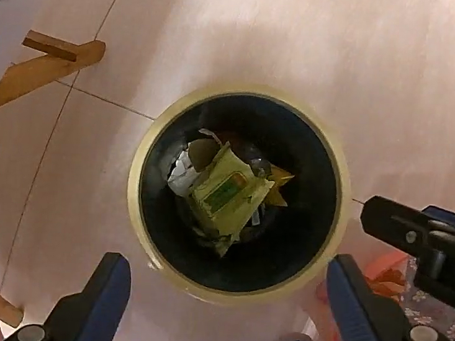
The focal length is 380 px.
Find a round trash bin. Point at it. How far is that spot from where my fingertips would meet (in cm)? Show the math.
Where the fingertips would meet: pixel (231, 258), depth ≈ 13.1 cm
Round trash bin: pixel (297, 238), depth ≈ 51.5 cm
Forward = object depth - fingertip depth = 51.5 - 13.1 = 38.4 cm
Right of the fingertips ≈ 9.0 cm
Down from the fingertips ≈ 7.6 cm
Total distance = √(forward² + right² + down²) = √(38.4² + 9.0² + 7.6²) = 40.2 cm
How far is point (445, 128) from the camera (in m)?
0.71
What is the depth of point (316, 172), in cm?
49.9
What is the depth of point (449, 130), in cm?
71.1
